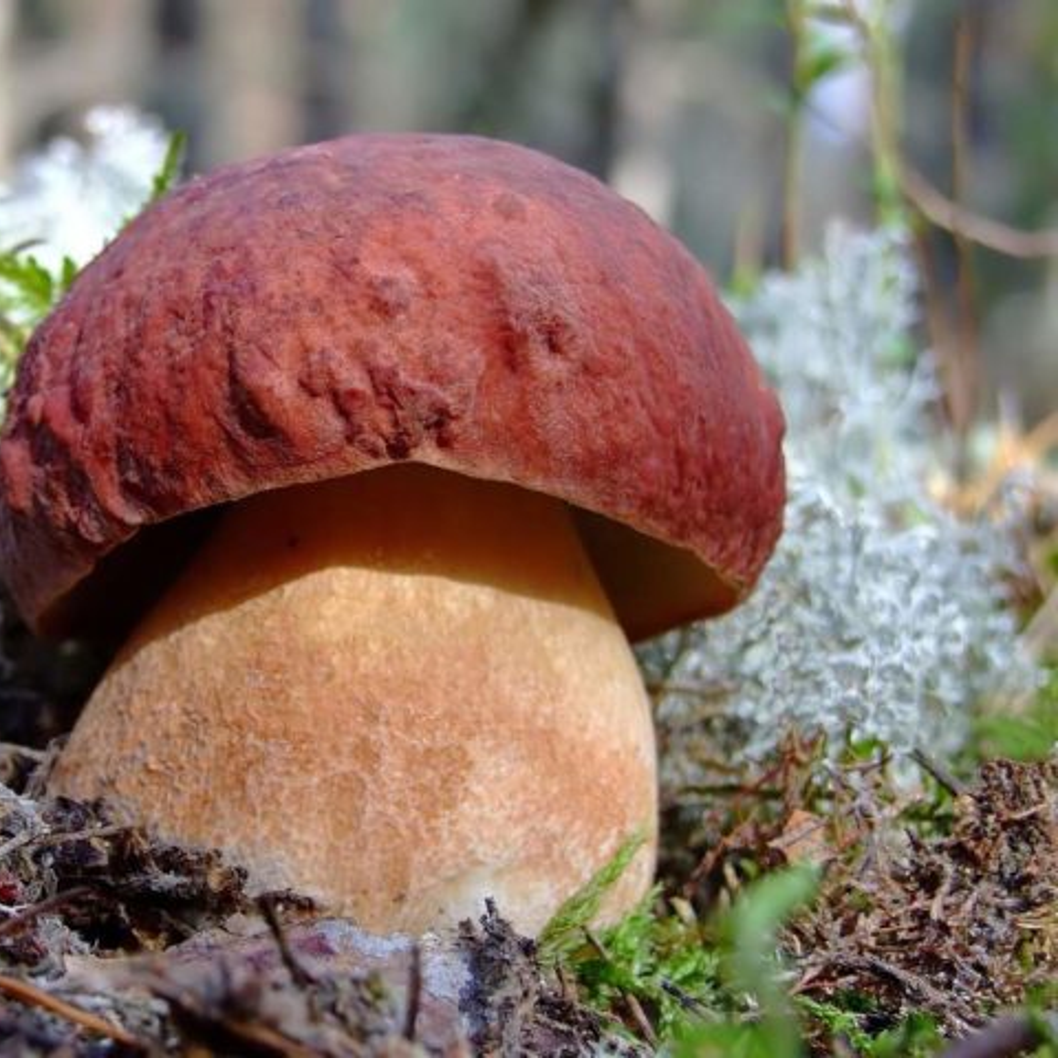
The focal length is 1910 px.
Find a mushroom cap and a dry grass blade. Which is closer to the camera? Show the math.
Mushroom cap: at (391, 373), depth ≈ 22.6 cm
Dry grass blade: at (42, 1001), depth ≈ 19.5 cm
Compare the depths: 19.5 < 22.6
Closer to the camera: dry grass blade
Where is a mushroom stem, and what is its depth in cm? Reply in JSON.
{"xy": [384, 704], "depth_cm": 24.4}
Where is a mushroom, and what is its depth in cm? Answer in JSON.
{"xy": [384, 519], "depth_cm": 25.2}
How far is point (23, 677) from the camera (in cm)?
30.2
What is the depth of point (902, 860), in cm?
25.5
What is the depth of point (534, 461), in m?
0.230
